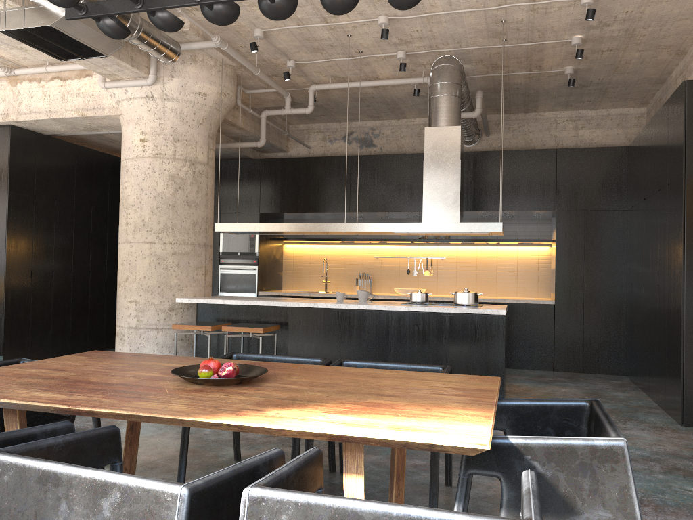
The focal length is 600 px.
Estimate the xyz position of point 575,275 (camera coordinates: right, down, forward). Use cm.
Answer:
(307, 20, 805)

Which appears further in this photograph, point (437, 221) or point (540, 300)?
point (540, 300)

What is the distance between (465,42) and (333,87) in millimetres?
1926

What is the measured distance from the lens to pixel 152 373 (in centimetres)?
290

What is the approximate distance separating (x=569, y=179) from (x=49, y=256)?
7.09 metres

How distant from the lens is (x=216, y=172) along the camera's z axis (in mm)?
9561

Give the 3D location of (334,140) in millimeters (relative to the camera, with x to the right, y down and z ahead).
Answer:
(-199, -2011, 10105)

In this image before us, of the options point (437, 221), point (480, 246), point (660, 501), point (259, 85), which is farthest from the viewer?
point (480, 246)

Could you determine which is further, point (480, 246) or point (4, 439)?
point (480, 246)

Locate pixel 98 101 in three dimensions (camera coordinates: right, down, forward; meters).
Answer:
(-2.87, -1.83, 6.94)

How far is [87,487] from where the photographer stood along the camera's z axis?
1.54 meters

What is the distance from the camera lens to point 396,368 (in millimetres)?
3543

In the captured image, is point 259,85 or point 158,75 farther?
point 259,85

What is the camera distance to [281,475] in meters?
1.60

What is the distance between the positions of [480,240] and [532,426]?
6535 millimetres

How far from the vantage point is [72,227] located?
27.8ft

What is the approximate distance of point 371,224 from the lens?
6230 mm

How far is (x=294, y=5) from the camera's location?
9.42 feet

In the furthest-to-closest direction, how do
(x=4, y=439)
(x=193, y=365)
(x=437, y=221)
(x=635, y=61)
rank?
(x=635, y=61), (x=437, y=221), (x=193, y=365), (x=4, y=439)

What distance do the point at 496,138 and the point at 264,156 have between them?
12.8 ft

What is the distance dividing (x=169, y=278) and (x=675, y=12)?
5.77 meters

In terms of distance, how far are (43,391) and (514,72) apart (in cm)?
666

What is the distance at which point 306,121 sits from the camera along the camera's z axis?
33.1 feet
